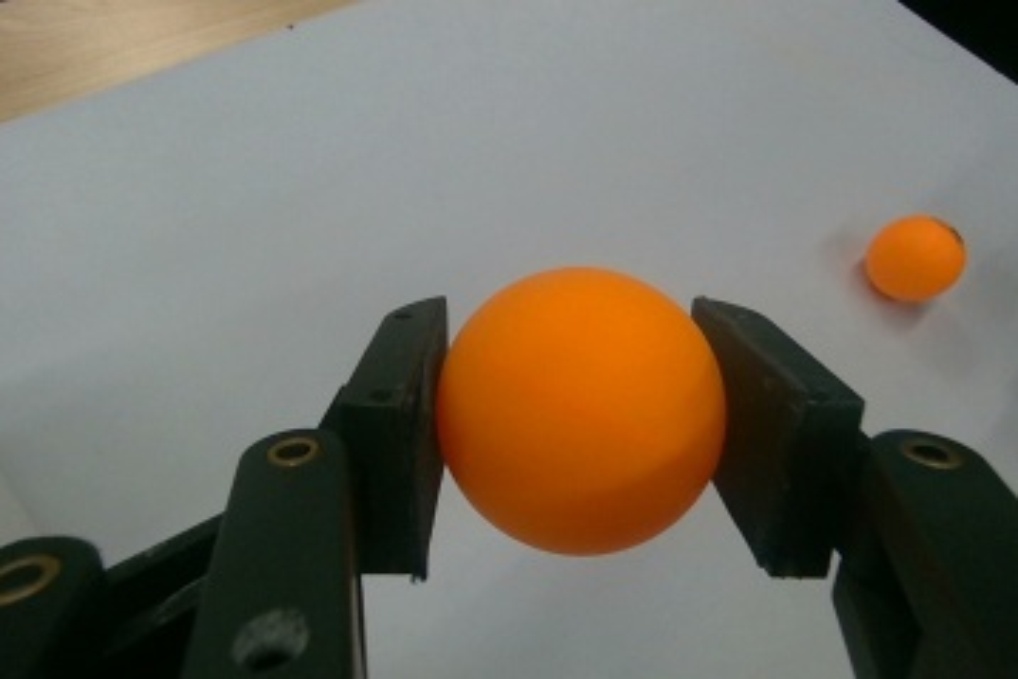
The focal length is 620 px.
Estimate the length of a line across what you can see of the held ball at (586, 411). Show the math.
Real size ≈ 4.1 cm
Edges: (439, 411), (726, 411)
Size in the image = 726 - 439 = 287 px
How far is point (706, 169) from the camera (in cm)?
32.5
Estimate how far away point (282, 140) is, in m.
0.28
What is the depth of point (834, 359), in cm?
28.2
